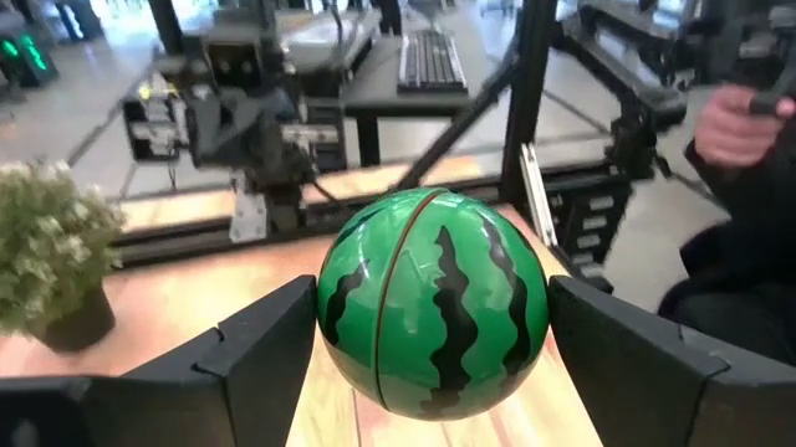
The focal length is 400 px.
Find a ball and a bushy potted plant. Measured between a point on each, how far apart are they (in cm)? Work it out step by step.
Ball: pixel (433, 304), depth ≈ 8.5 cm
Bushy potted plant: pixel (57, 253), depth ≈ 35.8 cm
Offset across the image ≈ 31.6 cm
Depth offset = 35.8 - 8.5 = 27.3 cm
Distance = √(offset across the image² + depth offset²) = √(31.6² + 27.3²) = 41.8 cm
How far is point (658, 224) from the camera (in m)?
1.911
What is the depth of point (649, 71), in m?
0.622
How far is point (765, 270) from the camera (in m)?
0.683
